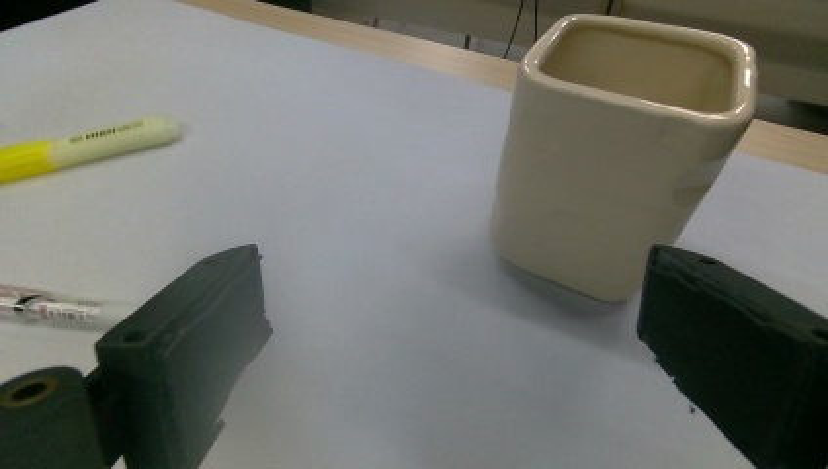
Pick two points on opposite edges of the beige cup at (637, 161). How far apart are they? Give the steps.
Real size ≈ 7.8 cm
Edge pixels: (507, 136), (713, 177)
Apparent size = √((713 − 507)² + (177 − 136)²) = 210 px
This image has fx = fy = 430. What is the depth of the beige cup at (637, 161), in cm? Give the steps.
Distance from the camera = focal length × real size / apparent size = 430 × 7.8 / 210 = 16.0 cm
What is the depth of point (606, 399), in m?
0.18
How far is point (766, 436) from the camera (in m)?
0.07
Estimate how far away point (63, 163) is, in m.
0.29
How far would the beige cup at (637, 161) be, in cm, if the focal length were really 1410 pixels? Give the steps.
Distance from the camera = focal length × real size / apparent size = 1410 × 7.8 / 210 = 52.4 cm
